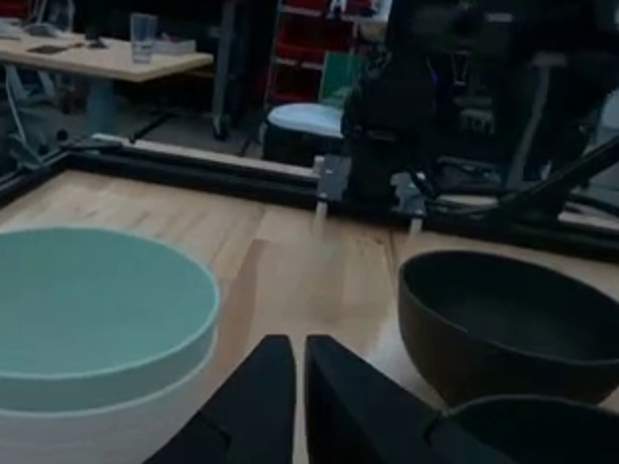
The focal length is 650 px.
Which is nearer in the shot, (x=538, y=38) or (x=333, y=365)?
(x=333, y=365)

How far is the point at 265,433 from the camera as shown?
69mm

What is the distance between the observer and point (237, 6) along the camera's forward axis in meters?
4.579

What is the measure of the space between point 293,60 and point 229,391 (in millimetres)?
4440

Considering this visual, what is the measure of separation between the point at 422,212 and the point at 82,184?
0.393 m

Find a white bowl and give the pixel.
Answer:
(38, 437)

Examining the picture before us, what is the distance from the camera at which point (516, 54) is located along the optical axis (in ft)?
1.435

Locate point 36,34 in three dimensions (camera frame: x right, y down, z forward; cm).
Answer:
(-109.9, -79.3, 253.0)

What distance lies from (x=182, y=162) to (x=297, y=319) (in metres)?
0.397

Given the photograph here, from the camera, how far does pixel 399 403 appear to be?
0.256 ft

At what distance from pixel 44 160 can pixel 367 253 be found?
0.396 meters

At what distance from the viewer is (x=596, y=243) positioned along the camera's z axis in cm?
78.0

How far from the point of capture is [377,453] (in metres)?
0.067

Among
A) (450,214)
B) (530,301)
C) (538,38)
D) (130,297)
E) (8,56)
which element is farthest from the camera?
(8,56)

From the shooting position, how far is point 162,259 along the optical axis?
34.9cm

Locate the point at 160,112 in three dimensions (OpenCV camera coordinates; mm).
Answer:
(-1111, -880, 4726)

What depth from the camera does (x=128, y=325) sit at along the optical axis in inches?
13.83

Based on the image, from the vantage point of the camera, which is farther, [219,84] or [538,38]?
[219,84]
